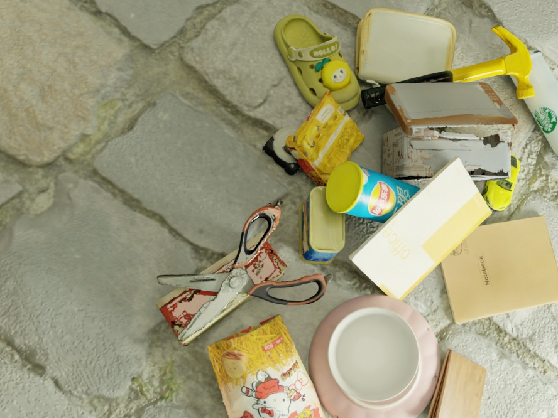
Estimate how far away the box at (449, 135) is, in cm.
88.6
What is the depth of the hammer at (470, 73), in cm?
94.9
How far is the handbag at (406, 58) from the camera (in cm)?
97.4
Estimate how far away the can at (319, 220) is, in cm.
84.5
